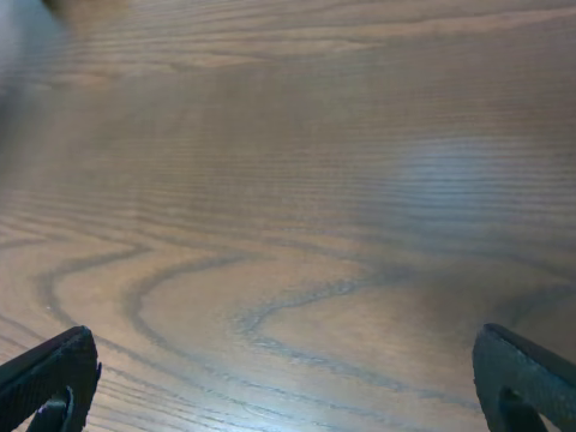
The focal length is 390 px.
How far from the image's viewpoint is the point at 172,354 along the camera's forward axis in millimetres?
258

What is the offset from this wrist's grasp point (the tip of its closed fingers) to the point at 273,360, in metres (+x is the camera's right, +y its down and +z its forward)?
(-0.007, 0.053, 0.140)

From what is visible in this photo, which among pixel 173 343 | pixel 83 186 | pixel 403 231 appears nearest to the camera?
pixel 403 231

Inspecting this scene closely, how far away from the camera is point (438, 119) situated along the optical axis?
26.2 cm

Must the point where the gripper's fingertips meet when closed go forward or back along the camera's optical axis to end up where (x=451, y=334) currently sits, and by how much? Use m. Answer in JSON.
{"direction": "forward", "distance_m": 0.115}

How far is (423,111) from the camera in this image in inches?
10.55

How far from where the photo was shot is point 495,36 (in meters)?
0.272

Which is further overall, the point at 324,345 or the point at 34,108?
the point at 34,108

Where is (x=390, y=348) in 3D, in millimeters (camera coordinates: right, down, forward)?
(57, 74, 217)

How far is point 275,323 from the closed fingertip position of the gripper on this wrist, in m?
0.152

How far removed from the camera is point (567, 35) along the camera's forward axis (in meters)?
0.255

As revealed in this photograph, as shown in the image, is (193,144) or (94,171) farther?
(94,171)

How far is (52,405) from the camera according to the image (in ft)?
0.267

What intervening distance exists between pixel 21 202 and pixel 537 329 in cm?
43.2

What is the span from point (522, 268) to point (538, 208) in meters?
0.037

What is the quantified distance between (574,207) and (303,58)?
0.725 ft

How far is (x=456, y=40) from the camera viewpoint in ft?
0.923

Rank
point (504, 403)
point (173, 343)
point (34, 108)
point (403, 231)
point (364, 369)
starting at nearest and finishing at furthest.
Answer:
point (504, 403) < point (364, 369) < point (403, 231) < point (173, 343) < point (34, 108)

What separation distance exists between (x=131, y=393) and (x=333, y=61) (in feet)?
0.936

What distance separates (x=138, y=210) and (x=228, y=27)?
0.197m

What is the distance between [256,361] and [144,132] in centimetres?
23.1

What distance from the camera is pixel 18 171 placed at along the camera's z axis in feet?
1.296

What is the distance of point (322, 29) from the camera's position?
33.0 cm

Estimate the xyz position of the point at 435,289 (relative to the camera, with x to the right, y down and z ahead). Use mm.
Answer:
(83, 42, 221)

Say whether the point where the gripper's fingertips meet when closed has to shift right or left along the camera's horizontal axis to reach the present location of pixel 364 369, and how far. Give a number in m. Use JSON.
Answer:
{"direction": "right", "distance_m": 0.045}

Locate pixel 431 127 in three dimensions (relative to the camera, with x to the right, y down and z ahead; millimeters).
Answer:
(95, -59, 261)

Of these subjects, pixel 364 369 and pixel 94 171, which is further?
pixel 94 171
